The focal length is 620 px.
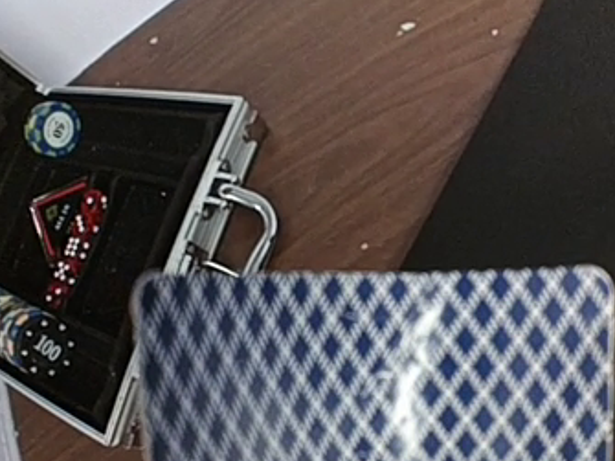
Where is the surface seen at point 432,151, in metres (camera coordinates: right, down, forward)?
(0.065, -0.041, 0.315)

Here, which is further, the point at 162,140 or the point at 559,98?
the point at 162,140

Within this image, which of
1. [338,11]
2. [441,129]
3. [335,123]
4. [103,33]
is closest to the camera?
[441,129]

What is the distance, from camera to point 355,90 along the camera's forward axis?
35.4cm

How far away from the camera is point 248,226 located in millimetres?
348

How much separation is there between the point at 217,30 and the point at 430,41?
16.8 centimetres

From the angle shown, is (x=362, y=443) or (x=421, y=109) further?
(x=421, y=109)

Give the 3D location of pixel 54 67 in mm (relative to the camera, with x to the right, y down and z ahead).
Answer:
(-222, -141, 497)

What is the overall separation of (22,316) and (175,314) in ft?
1.131

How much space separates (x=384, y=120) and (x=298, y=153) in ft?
0.176

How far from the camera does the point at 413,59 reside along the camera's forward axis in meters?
0.344

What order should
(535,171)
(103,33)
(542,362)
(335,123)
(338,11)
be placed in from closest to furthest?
(542,362) → (535,171) → (335,123) → (338,11) → (103,33)

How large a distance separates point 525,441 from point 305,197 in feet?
0.939

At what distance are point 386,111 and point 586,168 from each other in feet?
0.388

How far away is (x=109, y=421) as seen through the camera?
30.5 cm

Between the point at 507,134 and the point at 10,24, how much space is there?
0.399 meters

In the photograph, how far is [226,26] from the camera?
0.432 m

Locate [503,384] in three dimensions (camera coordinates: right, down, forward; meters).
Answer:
(0.020, 0.016, 0.060)

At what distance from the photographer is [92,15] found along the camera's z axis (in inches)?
18.66

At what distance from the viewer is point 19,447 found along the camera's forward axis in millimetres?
377

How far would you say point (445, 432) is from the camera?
0.059 metres

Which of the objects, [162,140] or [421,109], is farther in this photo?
[162,140]

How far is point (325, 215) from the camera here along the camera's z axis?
1.082ft
